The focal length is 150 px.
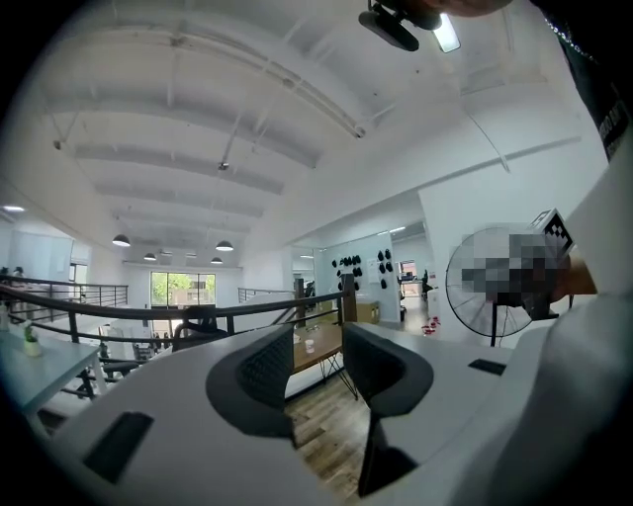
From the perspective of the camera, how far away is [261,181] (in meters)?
3.464

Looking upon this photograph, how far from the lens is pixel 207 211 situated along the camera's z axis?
403.1cm

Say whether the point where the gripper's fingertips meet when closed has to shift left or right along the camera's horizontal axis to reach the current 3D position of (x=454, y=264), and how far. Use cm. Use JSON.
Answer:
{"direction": "right", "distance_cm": 116.7}

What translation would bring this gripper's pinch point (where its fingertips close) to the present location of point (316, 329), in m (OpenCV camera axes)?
(-0.022, 0.693, 1.234)

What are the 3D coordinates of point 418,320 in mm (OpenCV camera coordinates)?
(2476, 1676, 3057)

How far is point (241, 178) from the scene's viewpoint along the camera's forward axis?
3.147 m

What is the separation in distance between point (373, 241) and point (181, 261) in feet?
22.457

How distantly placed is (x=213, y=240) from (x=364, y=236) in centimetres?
611.0

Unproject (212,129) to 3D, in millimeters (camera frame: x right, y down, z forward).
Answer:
(-1758, -2051, 1763)

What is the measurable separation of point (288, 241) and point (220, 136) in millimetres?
2543

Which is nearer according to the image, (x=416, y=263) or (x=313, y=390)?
(x=313, y=390)

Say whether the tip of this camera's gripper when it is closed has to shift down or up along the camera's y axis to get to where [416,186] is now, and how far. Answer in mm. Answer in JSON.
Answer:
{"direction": "up", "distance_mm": 798}

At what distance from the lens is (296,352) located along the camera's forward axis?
89.8cm

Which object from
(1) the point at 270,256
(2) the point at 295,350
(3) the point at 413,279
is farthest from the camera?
(3) the point at 413,279

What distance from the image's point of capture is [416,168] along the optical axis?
140.7 centimetres

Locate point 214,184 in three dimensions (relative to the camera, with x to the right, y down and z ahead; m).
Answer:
(-2.601, -1.719, 3.140)

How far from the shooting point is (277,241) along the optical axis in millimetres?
3890

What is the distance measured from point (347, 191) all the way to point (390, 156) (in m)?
0.789

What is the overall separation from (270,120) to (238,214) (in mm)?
3406

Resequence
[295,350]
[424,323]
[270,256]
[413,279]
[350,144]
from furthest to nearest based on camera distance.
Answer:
1. [413,279]
2. [270,256]
3. [424,323]
4. [350,144]
5. [295,350]

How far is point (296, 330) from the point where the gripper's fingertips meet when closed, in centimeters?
144.1

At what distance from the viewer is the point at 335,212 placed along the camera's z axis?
2362 mm

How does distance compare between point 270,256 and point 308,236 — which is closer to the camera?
point 308,236

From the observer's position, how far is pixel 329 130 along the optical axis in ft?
6.975

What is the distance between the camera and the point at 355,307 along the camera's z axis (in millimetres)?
2142

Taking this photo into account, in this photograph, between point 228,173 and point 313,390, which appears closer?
point 313,390

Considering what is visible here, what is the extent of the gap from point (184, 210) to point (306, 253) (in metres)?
4.257
